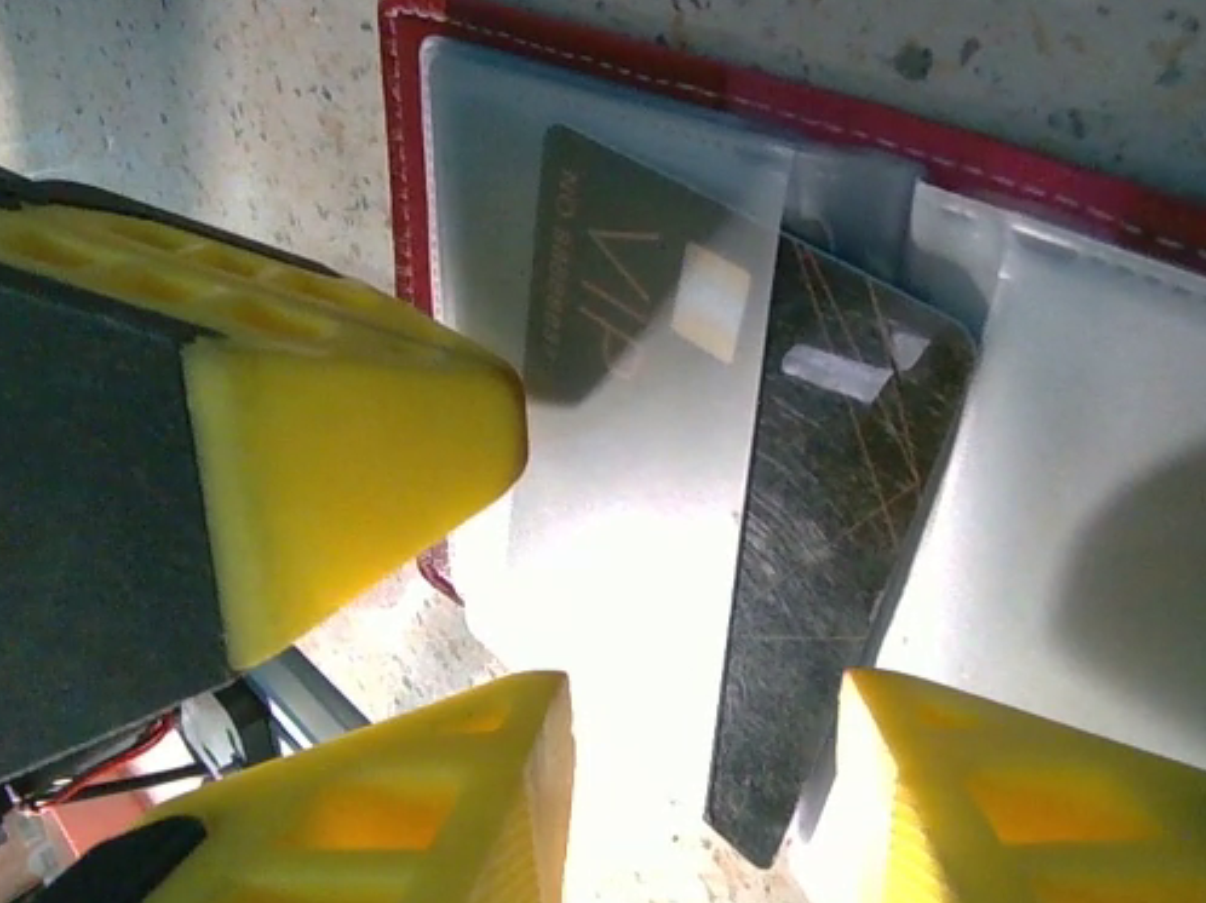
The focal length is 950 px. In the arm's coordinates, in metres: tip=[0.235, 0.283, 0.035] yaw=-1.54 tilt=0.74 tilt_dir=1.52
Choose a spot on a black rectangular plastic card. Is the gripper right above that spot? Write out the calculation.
Black rectangular plastic card: at (831, 504)
Where the gripper would land: (815, 628)
Error right in the picture ~ 0.000 m
Error up in the picture ~ 0.016 m
Picture right, in the arm's axes = (cos(yaw), sin(yaw)) = (cos(-1.54), sin(-1.54)) = (0.031, -1.000)
Picture up, in the arm's axes = (-sin(yaw), cos(yaw)) = (1.000, 0.031)
Move = error right * picture right + error up * picture up = 0.000 * (0.031, -1.000) + 0.016 * (1.000, 0.031) = (0.016, 0.000) m
Target = tip + move = (0.235, 0.283) + (0.016, 0.000) = (0.251, 0.283) m
Length of the move = sqrt(0.016**2 + 0.000**2) = 0.016 m
Lined up (within 0.02 m)? 0.016 < 0.02, so yes
